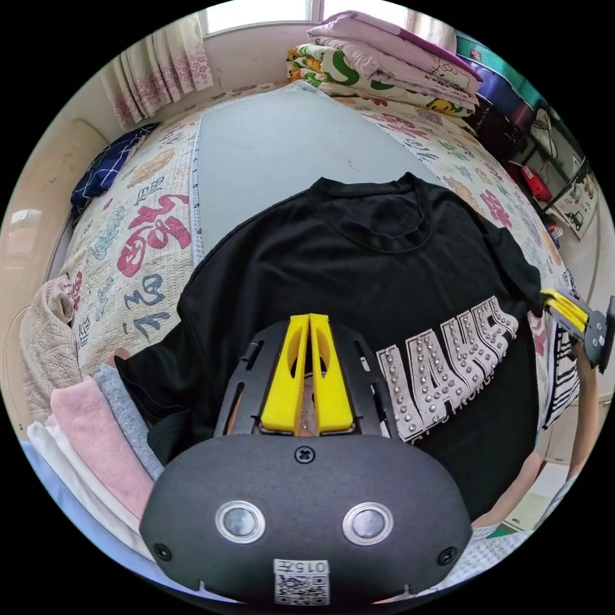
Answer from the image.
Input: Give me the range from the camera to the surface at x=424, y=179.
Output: Around 26.3 cm.
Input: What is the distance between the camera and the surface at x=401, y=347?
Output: Around 18.2 cm.
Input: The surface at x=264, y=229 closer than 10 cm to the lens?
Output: No.
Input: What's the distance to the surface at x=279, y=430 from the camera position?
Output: Around 5.9 cm.
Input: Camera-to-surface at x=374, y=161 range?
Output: Around 26.4 cm.
